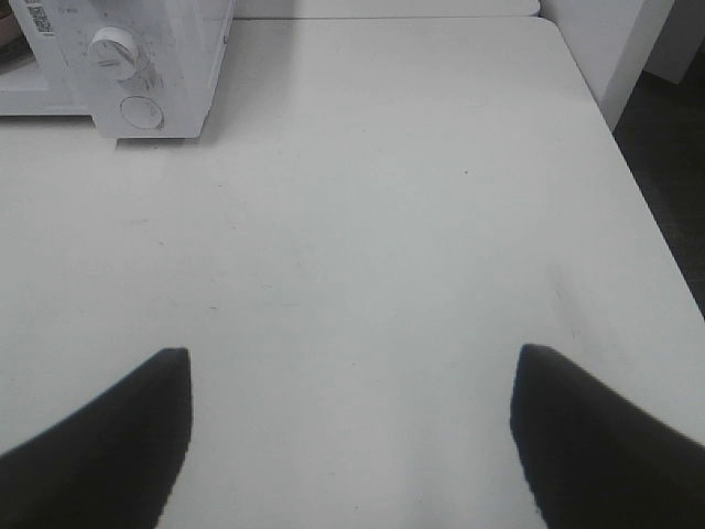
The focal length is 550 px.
Q: What does the round button near (140, 110) measure across?
1) 0.04 meters 2) 0.02 meters 3) 0.08 meters 4) 0.05 meters
A: 1
